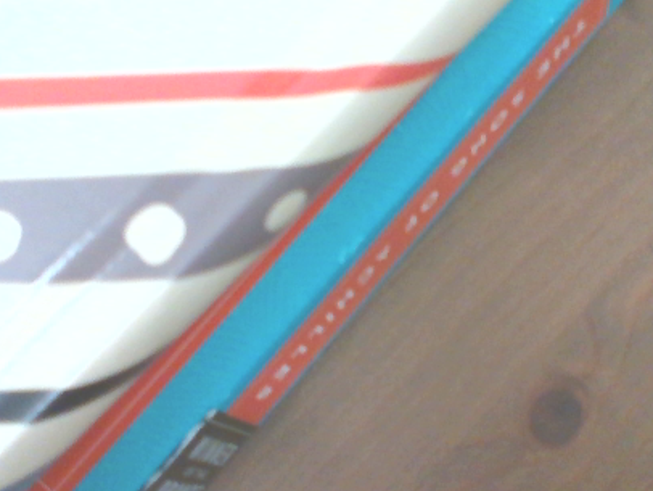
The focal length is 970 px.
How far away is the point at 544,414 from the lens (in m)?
0.172

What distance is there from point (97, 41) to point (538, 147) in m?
0.103

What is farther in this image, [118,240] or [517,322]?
[517,322]

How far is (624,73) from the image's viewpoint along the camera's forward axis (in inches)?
7.18

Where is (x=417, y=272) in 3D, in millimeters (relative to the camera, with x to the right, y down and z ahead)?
(17, 5, 177)

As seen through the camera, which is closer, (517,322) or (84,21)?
(84,21)

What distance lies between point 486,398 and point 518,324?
1.4cm

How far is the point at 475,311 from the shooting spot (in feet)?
0.576

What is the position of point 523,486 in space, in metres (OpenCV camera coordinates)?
(0.034, 0.042, 0.170)

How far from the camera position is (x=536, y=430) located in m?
0.171

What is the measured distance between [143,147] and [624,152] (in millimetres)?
111

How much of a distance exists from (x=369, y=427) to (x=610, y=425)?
4.2cm

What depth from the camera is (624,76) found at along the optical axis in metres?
0.182

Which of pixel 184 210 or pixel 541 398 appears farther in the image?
pixel 541 398

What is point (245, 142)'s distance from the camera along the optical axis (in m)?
0.097

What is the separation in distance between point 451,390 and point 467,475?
0.015 metres

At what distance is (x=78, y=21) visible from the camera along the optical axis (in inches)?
3.88

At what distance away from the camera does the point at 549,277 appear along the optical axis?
176mm

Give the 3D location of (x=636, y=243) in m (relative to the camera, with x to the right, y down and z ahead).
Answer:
(0.056, 0.000, 0.177)

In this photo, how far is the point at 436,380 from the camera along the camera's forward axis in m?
0.174

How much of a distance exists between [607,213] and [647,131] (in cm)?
1.7
